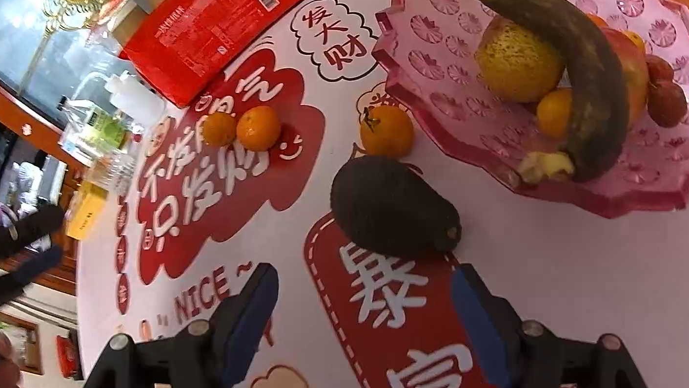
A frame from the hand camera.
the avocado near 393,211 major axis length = 81 millimeters
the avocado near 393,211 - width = 54 millimeters
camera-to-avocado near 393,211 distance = 161 millimeters
